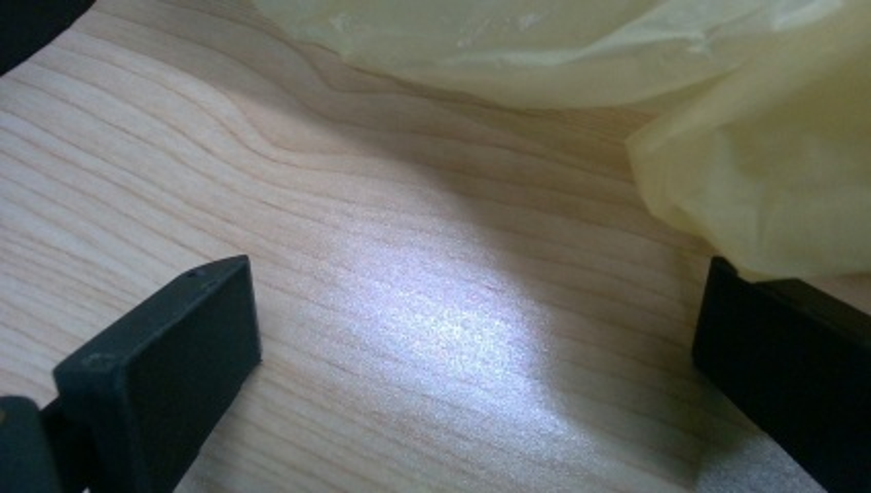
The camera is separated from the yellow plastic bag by 8.9 centimeters.
